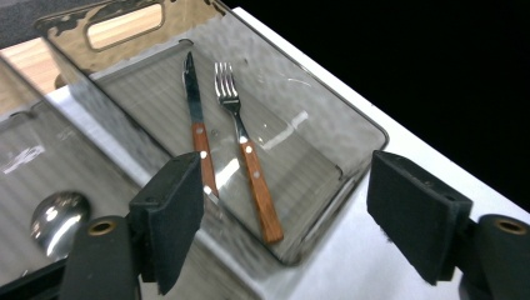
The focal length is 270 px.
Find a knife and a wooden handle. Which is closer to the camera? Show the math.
Knife: at (194, 101), depth: about 28.8 cm
Wooden handle: at (269, 221), depth: about 24.2 cm
Compare the depths: 24.2 < 28.8
Closer to the camera: wooden handle
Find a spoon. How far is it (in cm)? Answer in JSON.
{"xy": [61, 213], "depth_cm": 20.2}
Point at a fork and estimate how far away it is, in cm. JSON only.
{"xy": [225, 84], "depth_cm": 32.0}
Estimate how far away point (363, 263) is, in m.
0.252
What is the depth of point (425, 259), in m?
0.074
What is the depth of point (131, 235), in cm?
6.5
